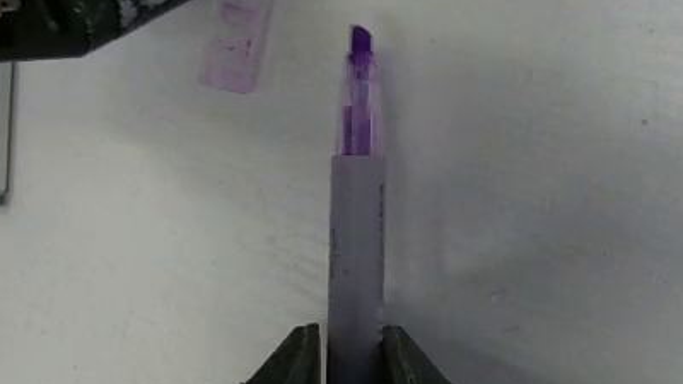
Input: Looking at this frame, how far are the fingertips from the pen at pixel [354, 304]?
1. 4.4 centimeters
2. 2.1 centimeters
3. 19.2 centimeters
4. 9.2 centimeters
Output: 2
